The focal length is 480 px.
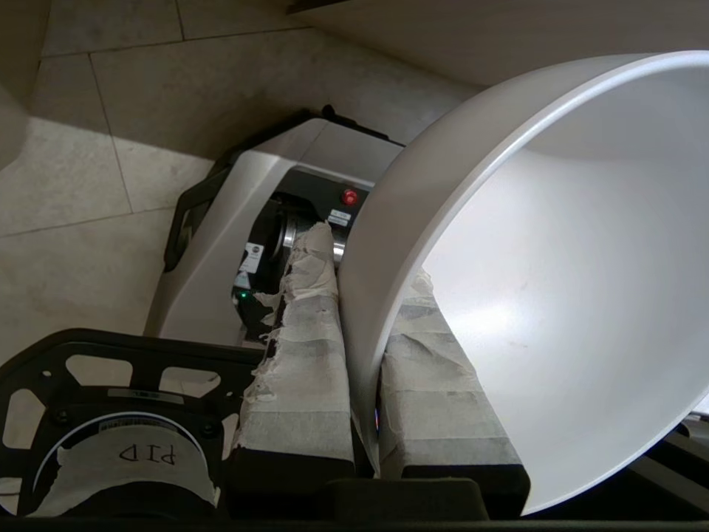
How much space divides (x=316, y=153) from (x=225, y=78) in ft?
0.99

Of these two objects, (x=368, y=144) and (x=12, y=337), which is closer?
(x=368, y=144)

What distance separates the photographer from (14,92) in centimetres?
72.7

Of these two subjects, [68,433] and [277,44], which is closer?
[68,433]

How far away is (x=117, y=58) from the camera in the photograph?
891 mm

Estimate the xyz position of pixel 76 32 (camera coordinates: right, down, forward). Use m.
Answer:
(-0.518, -0.435, 0.850)

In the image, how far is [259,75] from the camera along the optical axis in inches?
39.16

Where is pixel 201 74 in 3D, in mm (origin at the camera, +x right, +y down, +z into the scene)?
(-311, -390, 955)

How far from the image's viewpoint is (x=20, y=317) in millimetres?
1025

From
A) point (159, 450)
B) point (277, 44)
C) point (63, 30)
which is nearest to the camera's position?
point (159, 450)

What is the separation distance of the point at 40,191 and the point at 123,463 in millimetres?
941

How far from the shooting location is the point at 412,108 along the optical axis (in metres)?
1.14

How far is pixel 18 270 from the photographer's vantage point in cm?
98.5

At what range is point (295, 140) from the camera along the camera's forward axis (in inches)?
32.48

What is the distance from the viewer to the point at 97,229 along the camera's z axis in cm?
100.7

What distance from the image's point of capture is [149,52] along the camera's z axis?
907 mm

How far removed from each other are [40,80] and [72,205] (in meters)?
0.25

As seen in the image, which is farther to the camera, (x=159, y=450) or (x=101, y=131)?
(x=101, y=131)

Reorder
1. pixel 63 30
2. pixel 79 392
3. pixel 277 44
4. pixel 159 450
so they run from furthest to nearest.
pixel 277 44, pixel 63 30, pixel 79 392, pixel 159 450

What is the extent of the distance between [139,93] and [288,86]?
30.6 centimetres

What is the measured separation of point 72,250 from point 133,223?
147 mm

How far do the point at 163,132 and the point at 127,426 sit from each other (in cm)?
85.8

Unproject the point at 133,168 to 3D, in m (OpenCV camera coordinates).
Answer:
(-0.469, -0.208, 0.981)
